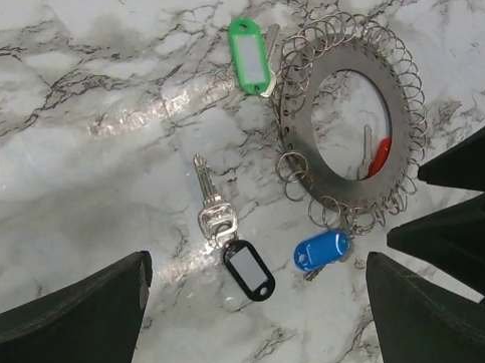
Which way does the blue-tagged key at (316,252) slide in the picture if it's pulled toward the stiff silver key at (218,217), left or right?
Left.

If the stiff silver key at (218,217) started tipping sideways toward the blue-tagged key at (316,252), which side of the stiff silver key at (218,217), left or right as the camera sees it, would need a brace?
Right.

